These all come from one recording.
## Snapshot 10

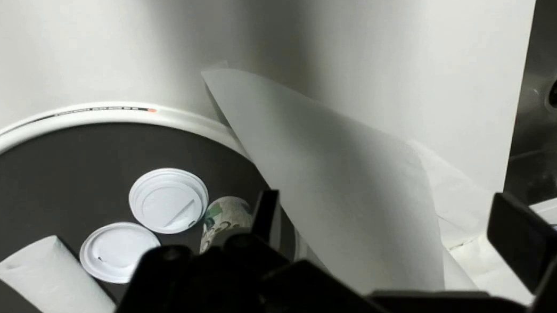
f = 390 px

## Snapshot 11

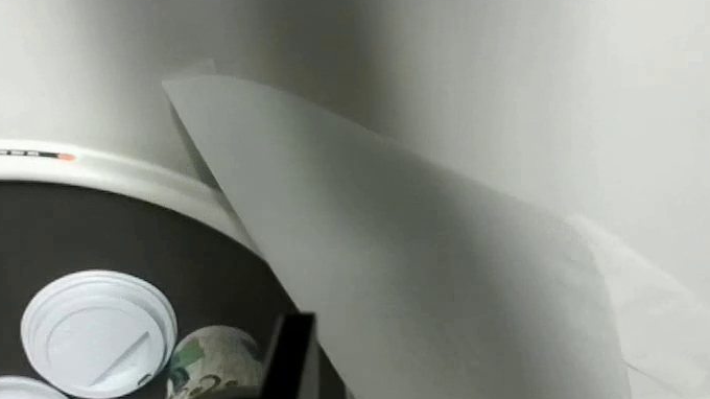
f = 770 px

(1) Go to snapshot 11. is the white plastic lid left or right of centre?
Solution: Left.
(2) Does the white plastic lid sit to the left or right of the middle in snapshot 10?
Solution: Left.
